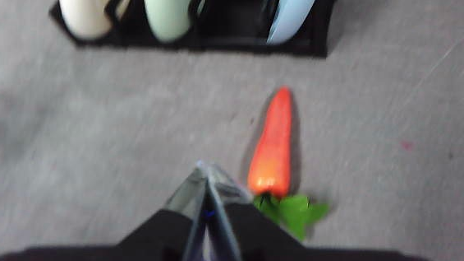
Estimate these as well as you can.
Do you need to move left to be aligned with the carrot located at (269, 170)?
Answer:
no
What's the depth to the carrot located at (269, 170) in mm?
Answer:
353
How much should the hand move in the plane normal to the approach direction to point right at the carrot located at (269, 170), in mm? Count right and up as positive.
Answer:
[60, -115]
